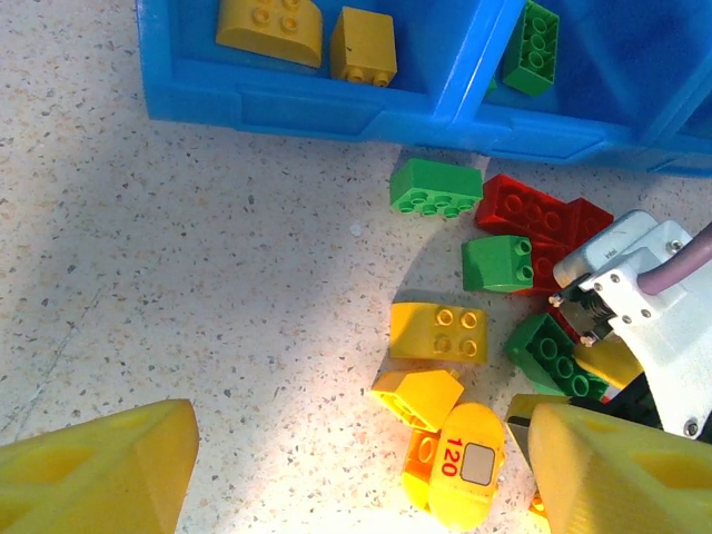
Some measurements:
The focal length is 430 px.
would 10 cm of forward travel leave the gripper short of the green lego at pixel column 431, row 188 yes
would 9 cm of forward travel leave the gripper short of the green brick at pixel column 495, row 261 yes
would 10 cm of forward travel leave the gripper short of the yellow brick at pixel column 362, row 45 yes
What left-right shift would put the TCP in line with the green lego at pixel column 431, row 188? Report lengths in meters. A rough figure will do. right: 0.04 m
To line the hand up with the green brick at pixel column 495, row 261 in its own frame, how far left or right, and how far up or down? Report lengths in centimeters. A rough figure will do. right: 8 cm, down: 4 cm
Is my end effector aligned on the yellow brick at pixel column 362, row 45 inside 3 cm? no
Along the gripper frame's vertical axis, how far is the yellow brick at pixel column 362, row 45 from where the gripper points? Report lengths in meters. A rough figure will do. up: 0.07 m
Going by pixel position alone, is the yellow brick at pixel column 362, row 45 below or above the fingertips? above
